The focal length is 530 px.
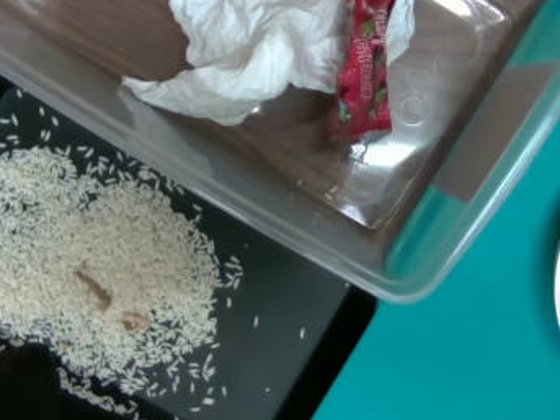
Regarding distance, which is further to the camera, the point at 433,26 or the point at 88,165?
the point at 88,165

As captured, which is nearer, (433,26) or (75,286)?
(433,26)

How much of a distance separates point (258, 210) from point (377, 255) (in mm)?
96

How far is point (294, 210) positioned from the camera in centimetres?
29.1

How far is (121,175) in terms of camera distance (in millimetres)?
335

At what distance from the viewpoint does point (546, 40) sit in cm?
27.1

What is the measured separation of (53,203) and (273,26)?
0.587 ft

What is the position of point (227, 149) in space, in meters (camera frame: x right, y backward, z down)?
(-0.031, -0.325, -0.037)

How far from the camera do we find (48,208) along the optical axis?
339 millimetres

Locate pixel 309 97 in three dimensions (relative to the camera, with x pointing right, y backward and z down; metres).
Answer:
(0.018, -0.321, -0.069)

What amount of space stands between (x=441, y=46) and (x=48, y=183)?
25.7cm

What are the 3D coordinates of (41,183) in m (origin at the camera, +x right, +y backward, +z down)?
(-0.147, -0.337, -0.017)

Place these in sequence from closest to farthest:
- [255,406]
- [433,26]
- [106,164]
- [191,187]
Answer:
[191,187] → [433,26] → [106,164] → [255,406]

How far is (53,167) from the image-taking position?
33.6 cm

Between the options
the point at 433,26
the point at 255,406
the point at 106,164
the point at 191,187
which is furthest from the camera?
the point at 255,406

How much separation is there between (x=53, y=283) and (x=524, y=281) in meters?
0.303

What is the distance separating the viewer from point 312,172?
0.331 meters

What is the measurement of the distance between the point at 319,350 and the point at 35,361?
276mm

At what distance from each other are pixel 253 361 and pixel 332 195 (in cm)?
12.1

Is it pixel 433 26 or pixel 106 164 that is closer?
pixel 433 26

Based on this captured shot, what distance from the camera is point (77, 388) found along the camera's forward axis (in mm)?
361

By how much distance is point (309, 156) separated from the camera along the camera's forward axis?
329mm

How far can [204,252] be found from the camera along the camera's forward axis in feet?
1.121
